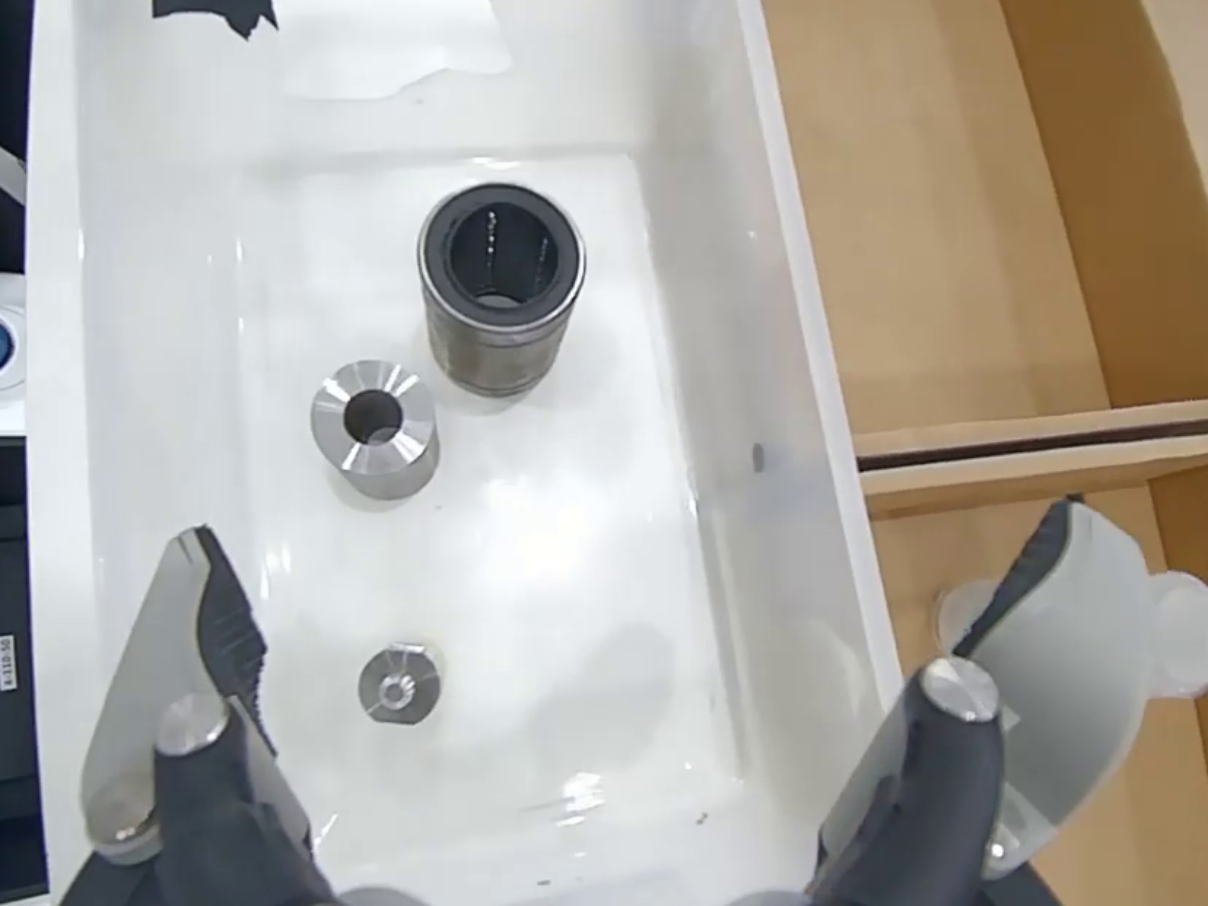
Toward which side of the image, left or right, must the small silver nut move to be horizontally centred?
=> right
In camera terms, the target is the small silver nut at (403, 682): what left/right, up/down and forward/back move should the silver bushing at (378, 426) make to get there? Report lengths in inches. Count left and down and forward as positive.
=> -0.3, 3.3, 0.0
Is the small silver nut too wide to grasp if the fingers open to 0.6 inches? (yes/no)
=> Yes
